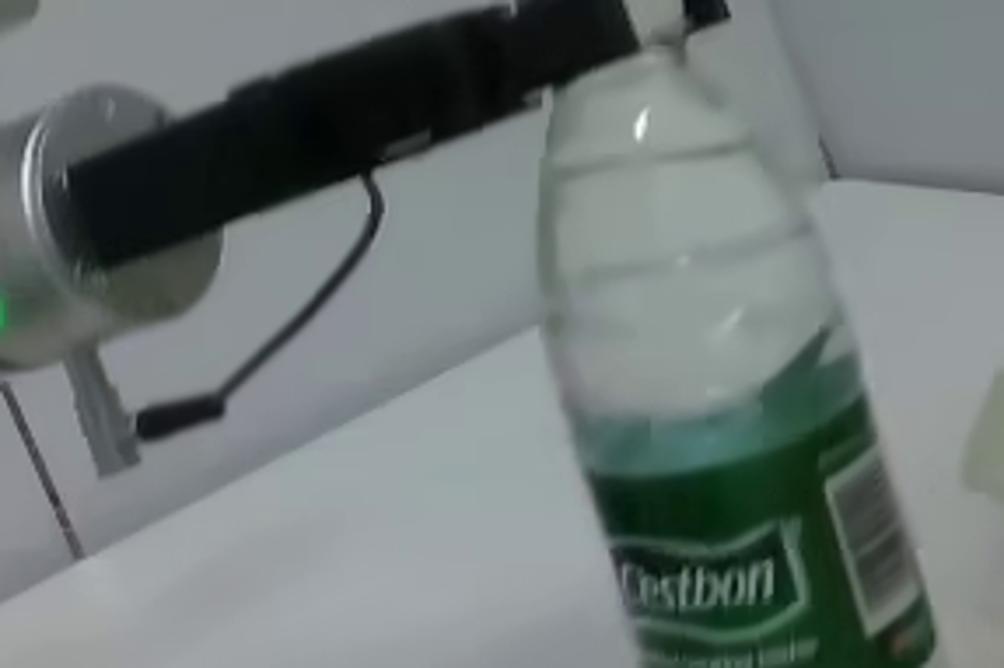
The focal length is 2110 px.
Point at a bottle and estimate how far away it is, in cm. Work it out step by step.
Location: (697, 334)
Endpoints: (594, 494), (869, 414)
Apparent size = √((869 − 594)² + (494 − 414)²) = 286 px
True size ≈ 5.8 cm
Distance = focal length × true size / apparent size = 2110 × 5.8 / 286 = 42.8 cm
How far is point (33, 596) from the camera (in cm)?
89.8
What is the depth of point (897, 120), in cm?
98.7
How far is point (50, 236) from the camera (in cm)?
48.5
